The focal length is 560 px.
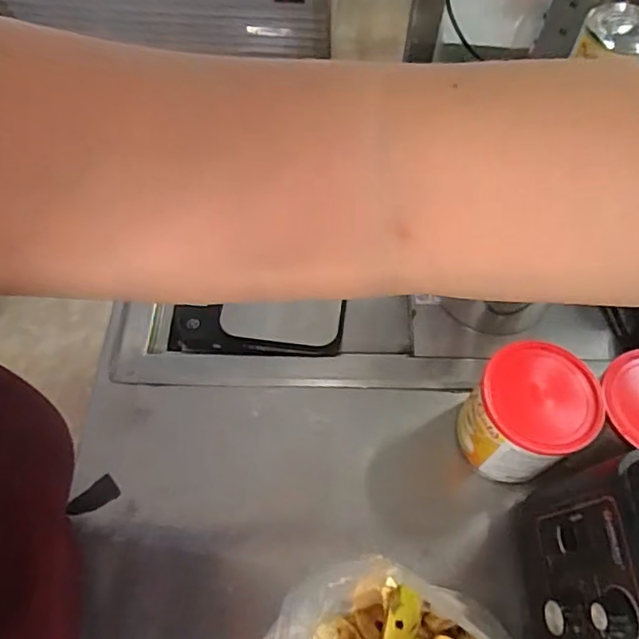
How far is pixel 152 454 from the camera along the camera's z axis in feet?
1.859

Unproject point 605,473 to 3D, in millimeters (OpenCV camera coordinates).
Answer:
(210, 113, 409)

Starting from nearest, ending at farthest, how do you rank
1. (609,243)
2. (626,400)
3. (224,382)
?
1. (609,243)
2. (626,400)
3. (224,382)

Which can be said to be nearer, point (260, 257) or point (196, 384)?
point (260, 257)

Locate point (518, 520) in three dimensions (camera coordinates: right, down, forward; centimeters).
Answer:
(18.8, 19.0, 52.6)

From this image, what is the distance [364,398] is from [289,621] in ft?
0.881

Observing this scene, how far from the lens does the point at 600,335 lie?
2.093ft

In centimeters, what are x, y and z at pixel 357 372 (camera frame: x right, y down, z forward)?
(4.1, 5.8, 60.8)

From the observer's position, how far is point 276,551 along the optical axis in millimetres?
526

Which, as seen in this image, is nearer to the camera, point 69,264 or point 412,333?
point 69,264

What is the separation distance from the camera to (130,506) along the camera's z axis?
55.0cm

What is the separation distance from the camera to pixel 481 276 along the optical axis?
0.581 feet

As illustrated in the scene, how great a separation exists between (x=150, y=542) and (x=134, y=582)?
3.6 cm

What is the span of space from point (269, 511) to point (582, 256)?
45.5 cm

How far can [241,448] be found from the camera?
57.1 cm

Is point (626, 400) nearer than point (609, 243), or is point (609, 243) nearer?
point (609, 243)

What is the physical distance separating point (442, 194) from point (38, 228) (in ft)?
0.393

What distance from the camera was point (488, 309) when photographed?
2.125 feet

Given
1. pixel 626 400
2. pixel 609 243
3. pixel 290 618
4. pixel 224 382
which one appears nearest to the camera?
pixel 609 243

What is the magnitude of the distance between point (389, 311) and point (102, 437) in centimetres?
33.9

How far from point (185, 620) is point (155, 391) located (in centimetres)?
22.4

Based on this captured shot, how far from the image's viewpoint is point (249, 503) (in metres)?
0.549

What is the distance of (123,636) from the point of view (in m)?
0.492
